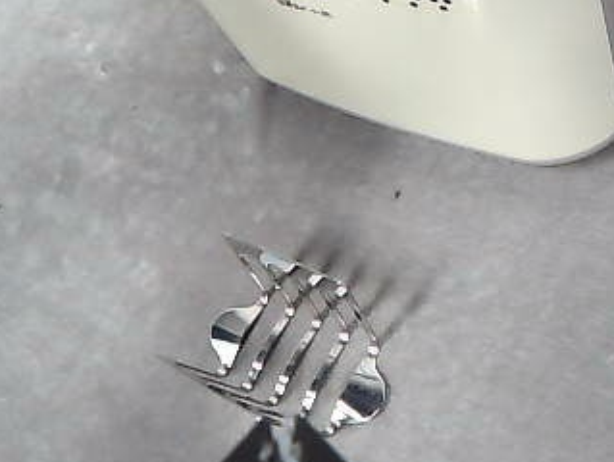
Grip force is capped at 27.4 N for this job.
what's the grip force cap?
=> 27.4 N
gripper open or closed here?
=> Looks nearly closed
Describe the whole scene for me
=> A shiny metal rack with several parallel bars sits on a mottled grey surface, with dark gripper tips at the bottom edge of the view. A smooth off-white object with small dark marks is partly visible at the top right.
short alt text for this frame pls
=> Shiny metal rack on a grey surface
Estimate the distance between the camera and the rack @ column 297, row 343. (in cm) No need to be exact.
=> 47 cm
